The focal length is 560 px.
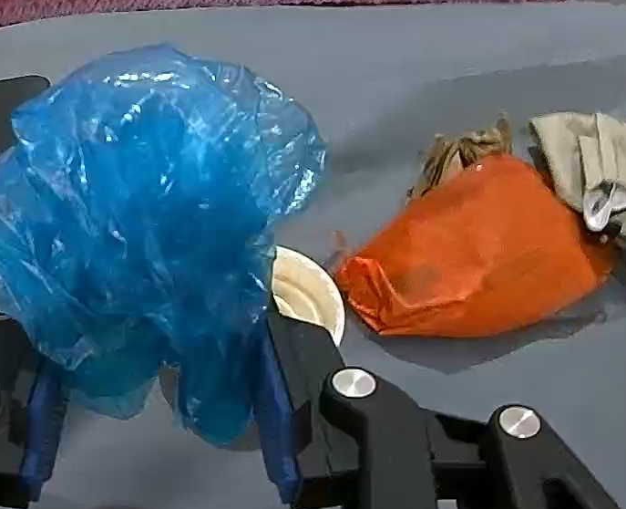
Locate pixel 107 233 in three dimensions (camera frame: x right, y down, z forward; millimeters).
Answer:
(-29, -3, 76)

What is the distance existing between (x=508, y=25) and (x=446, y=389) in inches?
10.13

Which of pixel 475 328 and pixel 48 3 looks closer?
pixel 475 328

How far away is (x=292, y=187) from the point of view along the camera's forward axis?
0.09 metres

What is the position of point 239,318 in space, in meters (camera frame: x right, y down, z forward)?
(-0.012, 0.011, 0.092)

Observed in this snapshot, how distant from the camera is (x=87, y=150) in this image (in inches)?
2.96

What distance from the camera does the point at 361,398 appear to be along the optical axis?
0.08 meters

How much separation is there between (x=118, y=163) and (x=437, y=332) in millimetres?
151

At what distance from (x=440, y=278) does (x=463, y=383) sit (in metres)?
0.04

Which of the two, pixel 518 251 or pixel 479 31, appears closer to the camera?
pixel 518 251

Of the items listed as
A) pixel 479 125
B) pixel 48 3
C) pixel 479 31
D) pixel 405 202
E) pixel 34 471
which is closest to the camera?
pixel 34 471

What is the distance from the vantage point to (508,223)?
202 millimetres

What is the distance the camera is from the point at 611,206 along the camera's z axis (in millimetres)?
215

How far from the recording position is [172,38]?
1.034 feet

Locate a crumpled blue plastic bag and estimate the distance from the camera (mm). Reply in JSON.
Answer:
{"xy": [136, 216], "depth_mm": 77}

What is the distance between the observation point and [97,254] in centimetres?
7.7

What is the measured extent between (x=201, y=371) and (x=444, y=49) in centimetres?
27.7

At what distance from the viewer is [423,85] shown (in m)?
0.27
